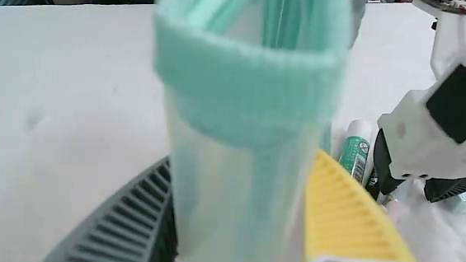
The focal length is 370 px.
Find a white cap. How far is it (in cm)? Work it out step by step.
Position in the image: (360, 128)
Opposite edges: (349, 126), (372, 132)
Size in pixels = sqrt((372 - 349)**2 + (132 - 126)**2) = 24 px
True size ~ 1.9 cm
Depth = focal length * true size / size in pixels = 370 * 1.9 / 24 = 29.3 cm
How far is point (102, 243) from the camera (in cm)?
8.5
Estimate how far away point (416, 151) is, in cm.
20.7
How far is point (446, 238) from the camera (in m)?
0.25
